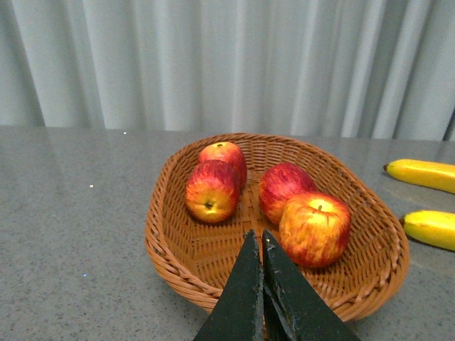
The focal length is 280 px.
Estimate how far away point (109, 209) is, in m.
0.39
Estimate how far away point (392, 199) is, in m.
0.43
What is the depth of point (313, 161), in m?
0.42
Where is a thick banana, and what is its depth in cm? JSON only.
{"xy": [436, 175], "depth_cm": 44.5}
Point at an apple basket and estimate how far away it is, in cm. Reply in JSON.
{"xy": [193, 253], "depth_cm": 30.0}
